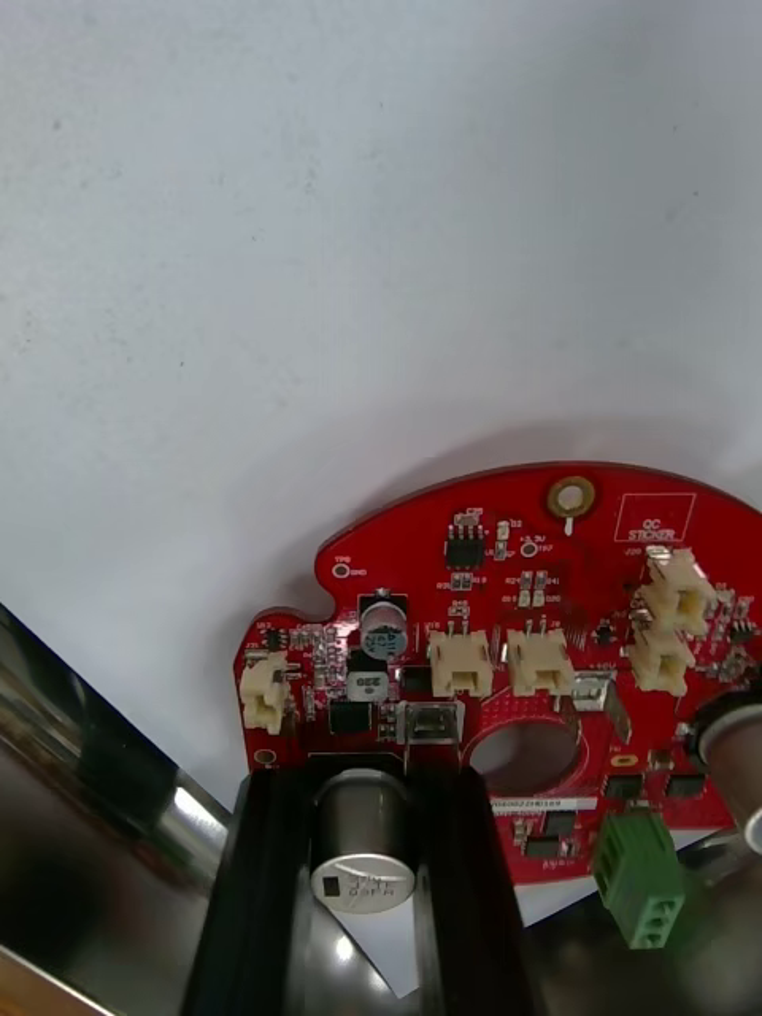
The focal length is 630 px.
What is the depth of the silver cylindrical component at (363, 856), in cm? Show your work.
Actual size ≈ 2.1 cm
Opposite edges: (363, 770), (363, 913)
Size in the image = 913 − 770 = 143 px
Distance from the camera = focal length × actual size ÷ size in the image = 630 × 2.1 ÷ 143 = 9.3 cm
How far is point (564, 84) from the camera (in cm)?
7.3
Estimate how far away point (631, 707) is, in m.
0.099
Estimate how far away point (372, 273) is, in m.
0.080
